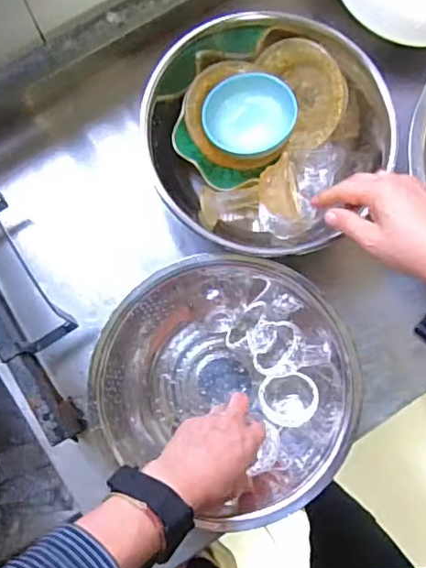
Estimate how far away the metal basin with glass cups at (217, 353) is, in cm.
54.1
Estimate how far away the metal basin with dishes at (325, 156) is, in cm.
57.0
